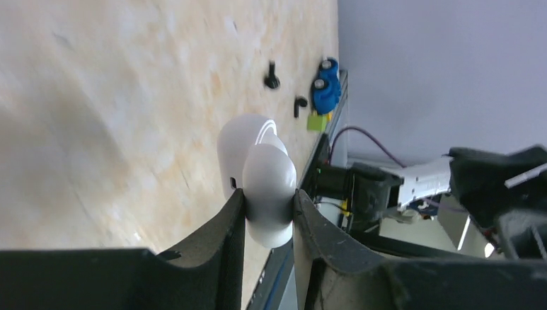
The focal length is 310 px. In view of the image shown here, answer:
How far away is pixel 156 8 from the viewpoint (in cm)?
18.4

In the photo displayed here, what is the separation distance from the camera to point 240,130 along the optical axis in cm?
13.7

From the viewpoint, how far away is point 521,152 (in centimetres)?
33.3

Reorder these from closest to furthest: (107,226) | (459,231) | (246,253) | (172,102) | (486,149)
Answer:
(107,226) < (172,102) < (246,253) < (486,149) < (459,231)

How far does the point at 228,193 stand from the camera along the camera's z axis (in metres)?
0.15

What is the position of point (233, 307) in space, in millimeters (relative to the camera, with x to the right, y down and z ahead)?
(-11, 43, 86)

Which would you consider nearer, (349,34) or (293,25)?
(293,25)

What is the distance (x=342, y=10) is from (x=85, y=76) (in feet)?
2.00

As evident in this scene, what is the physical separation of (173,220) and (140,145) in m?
0.07

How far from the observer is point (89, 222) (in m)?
0.16

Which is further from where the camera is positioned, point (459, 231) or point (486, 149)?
point (459, 231)

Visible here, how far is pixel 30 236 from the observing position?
13.5 centimetres

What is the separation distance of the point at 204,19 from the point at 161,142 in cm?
9.9

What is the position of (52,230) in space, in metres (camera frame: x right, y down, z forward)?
(-0.107, 0.036, 0.145)

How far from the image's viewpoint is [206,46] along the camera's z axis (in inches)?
9.27

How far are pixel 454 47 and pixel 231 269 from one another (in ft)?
2.30

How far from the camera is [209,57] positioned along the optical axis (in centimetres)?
24.0

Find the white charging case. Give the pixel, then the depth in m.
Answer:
(252, 147), 0.131 m
